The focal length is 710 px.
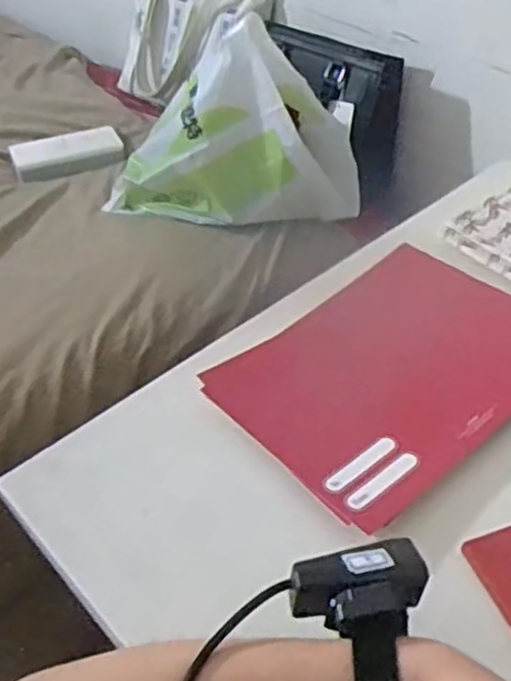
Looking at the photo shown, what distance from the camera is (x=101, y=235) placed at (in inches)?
36.31

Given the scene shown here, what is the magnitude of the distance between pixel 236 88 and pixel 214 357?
15.39 inches

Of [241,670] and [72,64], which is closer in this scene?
[241,670]

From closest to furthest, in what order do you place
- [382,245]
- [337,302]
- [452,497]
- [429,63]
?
[452,497]
[337,302]
[382,245]
[429,63]

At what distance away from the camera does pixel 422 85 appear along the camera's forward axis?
99.5cm

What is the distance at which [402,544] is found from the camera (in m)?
0.387

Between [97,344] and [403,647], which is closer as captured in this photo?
[403,647]

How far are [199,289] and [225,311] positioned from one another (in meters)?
0.042

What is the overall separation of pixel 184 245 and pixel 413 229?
31.9 cm

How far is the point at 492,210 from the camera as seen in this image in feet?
2.330

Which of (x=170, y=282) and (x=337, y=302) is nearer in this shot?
(x=337, y=302)

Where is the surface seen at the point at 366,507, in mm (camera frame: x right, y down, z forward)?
(73, 110, 470)

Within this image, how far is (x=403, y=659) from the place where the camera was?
342 millimetres

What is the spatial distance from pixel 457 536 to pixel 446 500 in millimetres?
27

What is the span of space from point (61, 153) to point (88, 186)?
0.080 metres

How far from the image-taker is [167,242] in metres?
0.906

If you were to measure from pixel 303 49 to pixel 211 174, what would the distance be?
249mm

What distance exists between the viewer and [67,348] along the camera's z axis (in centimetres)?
77.0

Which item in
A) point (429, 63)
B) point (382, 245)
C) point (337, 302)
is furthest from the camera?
point (429, 63)

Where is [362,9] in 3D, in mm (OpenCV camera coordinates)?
(152, -472, 1010)

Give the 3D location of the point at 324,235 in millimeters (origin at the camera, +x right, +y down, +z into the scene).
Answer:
(90, -137, 926)

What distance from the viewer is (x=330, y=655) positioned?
36.1 cm

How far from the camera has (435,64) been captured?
0.972m
